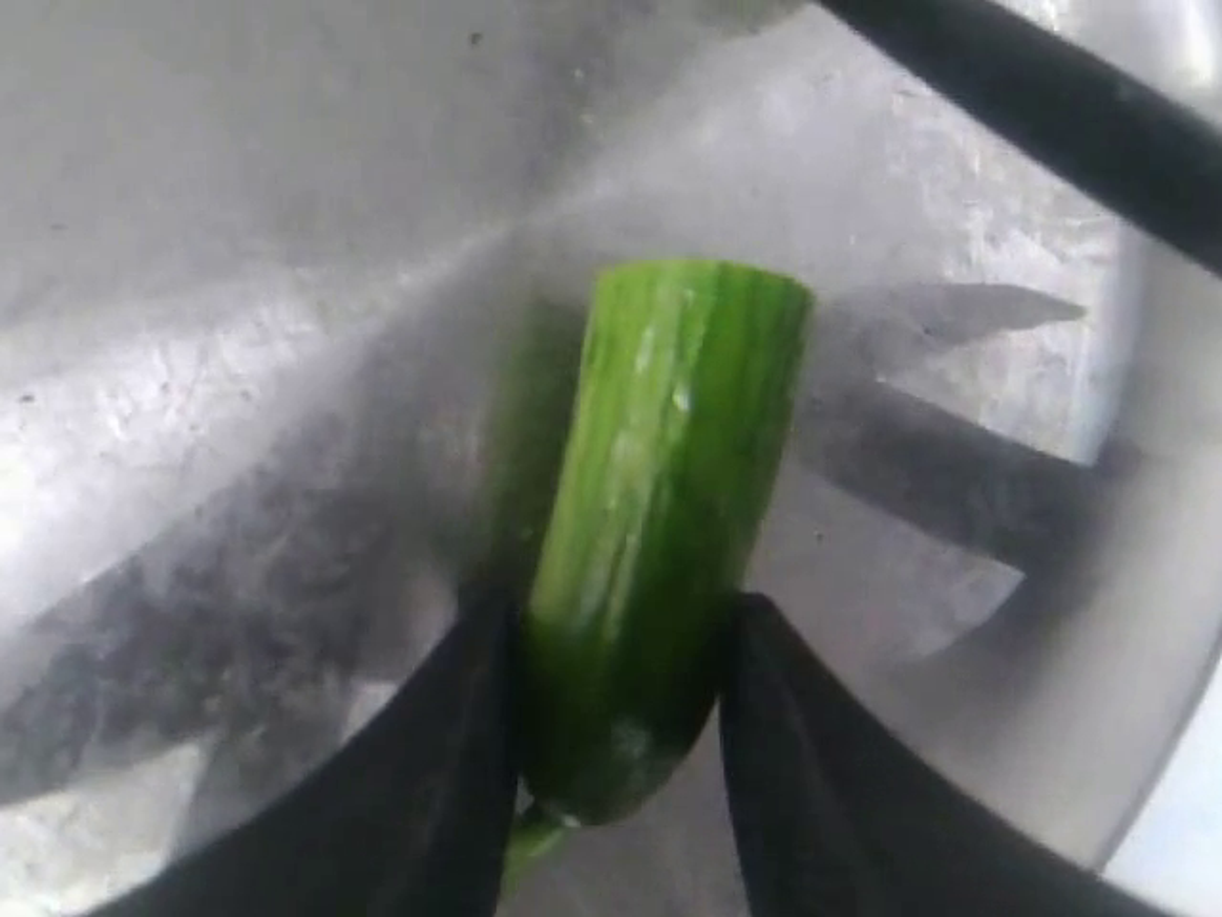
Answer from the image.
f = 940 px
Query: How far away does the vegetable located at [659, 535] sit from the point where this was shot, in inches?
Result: 3.9 in
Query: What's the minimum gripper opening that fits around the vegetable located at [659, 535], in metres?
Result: 0.023 m
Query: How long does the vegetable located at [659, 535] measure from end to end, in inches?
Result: 2.5 in
